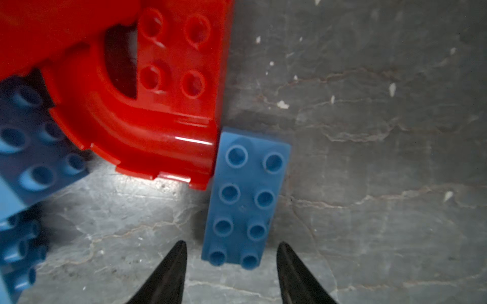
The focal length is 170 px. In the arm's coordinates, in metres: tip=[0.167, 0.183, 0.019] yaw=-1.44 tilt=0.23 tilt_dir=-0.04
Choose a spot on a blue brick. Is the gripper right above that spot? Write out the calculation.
Blue brick: at (41, 165)
Where the gripper would land: (237, 249)
Gap right in the image ≈ -0.080 m
Gap up in the image ≈ 0.050 m
Image right, in the arm's axes = (cos(yaw), sin(yaw)) = (cos(-1.44), sin(-1.44)) = (0.130, -0.991)
Image up, in the arm's axes = (-sin(yaw), cos(yaw)) = (0.991, 0.130)
Move = gap right × image right + gap up × image up = -0.080 × (0.130, -0.991) + 0.050 × (0.991, 0.130) = (0.039, 0.086) m
Goal = tip + move = (0.167, 0.183) + (0.039, 0.086) = (0.206, 0.269) m
Distance to move = √(0.039² + 0.086²) = 0.094 m
Lined up (within 0.02 m)? 0.094 ≥ 0.02, so no
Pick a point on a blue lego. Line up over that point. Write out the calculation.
Blue lego: at (252, 157)
Where the gripper would land: (237, 249)
Gap right in the image ≈ 0.006 m
Gap up in the image ≈ 0.052 m
Image right, in the arm's axes = (cos(yaw), sin(yaw)) = (cos(-1.44), sin(-1.44)) = (0.130, -0.991)
Image up, in the arm's axes = (-sin(yaw), cos(yaw)) = (0.991, 0.130)
Move = gap right × image right + gap up × image up = 0.006 × (0.130, -0.991) + 0.052 × (0.991, 0.130) = (0.052, 0.001) m
Goal = tip + move = (0.167, 0.183) + (0.052, 0.001) = (0.219, 0.184) m
Distance to move = √(0.052² + 0.001²) = 0.052 m
Lined up before the move (within 0.02 m)? 0.052 ≥ 0.02, so no
